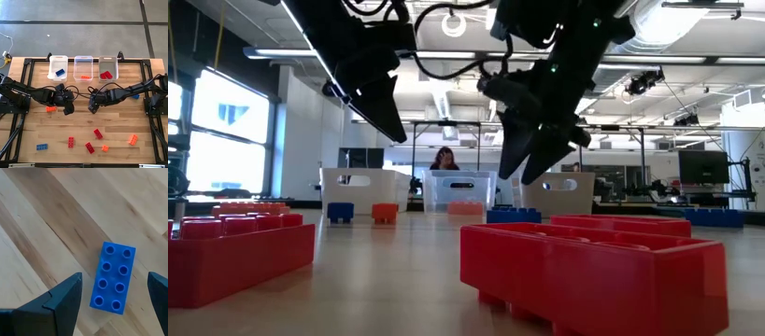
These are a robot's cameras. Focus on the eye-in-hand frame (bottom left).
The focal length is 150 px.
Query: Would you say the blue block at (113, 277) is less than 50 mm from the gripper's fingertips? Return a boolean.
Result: true
